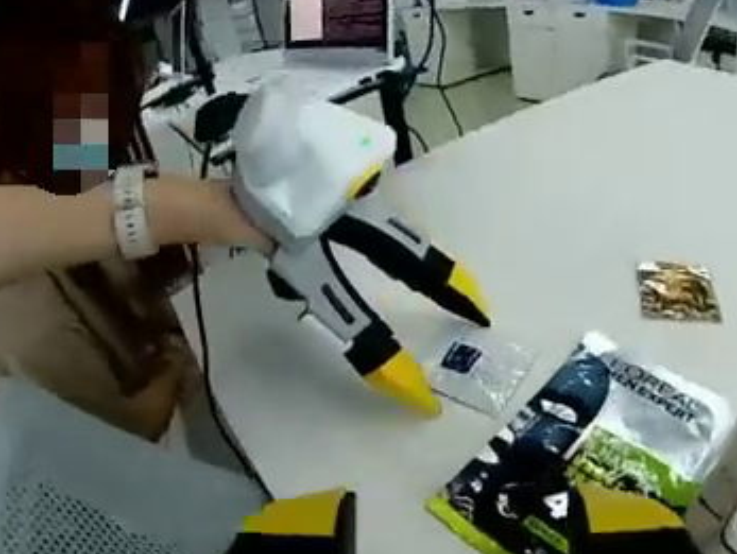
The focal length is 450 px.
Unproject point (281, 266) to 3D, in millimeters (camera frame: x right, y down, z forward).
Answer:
(-50, -6, 252)

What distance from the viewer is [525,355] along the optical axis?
279mm

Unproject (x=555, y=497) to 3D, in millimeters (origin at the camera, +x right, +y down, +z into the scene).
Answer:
(91, 114, 194)

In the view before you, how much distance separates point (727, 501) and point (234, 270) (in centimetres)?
46.4

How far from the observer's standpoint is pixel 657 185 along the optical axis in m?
0.40

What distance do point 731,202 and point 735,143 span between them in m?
0.20

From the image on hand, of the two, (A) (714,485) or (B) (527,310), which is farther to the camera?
(B) (527,310)

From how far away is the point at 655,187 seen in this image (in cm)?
39.6

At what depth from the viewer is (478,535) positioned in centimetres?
19.3

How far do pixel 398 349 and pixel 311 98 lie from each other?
14.4 centimetres

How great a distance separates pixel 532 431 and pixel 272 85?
229 millimetres

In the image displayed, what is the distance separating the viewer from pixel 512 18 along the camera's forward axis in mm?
2526

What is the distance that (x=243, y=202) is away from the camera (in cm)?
24.8

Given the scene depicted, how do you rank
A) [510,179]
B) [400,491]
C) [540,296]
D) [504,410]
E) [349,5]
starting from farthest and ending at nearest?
[349,5] > [510,179] > [540,296] > [504,410] > [400,491]

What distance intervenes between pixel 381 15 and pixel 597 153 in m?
0.32

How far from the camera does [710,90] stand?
2.049 ft

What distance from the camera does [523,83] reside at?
9.025 ft

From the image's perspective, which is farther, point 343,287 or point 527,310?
point 527,310

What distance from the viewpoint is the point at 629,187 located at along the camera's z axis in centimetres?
40.8

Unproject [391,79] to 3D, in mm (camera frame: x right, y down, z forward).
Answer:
(20, -240, 509)

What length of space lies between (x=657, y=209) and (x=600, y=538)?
396mm

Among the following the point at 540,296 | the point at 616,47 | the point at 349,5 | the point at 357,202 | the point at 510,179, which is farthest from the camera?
the point at 616,47
